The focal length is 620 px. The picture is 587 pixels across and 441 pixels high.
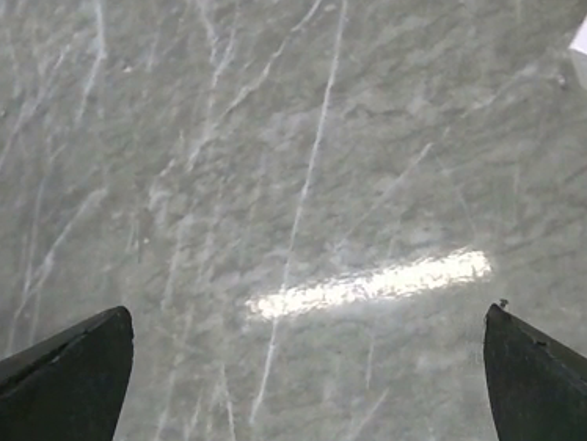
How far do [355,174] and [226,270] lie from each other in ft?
0.399

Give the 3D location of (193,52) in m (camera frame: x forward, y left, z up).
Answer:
(0.514, 0.081, 0.137)

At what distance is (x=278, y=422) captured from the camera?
16.32 inches

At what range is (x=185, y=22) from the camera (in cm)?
52.4

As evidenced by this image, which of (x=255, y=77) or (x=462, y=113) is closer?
(x=462, y=113)

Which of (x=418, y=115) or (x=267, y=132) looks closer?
(x=418, y=115)

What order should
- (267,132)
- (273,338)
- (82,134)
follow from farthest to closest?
(82,134) → (267,132) → (273,338)

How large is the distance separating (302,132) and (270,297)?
11.9 cm

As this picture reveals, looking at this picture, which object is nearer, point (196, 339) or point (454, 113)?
point (454, 113)

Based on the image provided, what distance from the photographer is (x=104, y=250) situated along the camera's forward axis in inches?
20.97

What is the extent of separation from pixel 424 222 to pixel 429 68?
10.1 cm

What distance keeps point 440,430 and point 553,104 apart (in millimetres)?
202

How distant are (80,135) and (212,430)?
0.296 meters

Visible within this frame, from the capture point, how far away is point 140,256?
509 mm

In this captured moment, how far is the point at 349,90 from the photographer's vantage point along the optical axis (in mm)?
428

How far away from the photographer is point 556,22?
359 mm

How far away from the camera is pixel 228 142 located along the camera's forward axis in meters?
0.478

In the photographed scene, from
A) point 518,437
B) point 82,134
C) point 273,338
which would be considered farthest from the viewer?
point 82,134

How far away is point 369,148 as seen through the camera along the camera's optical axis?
41.2 centimetres

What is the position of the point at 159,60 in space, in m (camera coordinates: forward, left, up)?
(0.535, 0.113, 0.135)

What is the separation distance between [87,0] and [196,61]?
16.8cm

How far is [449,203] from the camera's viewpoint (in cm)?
37.6

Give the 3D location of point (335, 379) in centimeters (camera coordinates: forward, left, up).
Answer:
(39.8, -2.7, -10.3)
